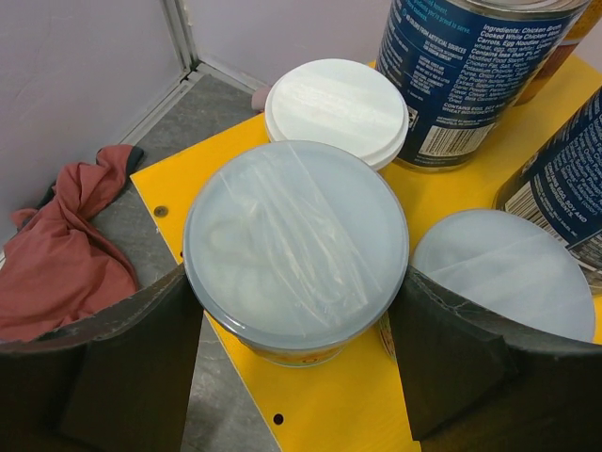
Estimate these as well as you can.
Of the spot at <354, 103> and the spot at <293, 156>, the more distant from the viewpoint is the spot at <354, 103>.
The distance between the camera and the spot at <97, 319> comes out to 3 inches.
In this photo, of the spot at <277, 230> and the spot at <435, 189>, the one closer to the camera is the spot at <277, 230>.
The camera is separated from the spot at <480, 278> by 5 inches.
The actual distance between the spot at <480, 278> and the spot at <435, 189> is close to 4 inches.
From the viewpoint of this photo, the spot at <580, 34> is 9 inches away.
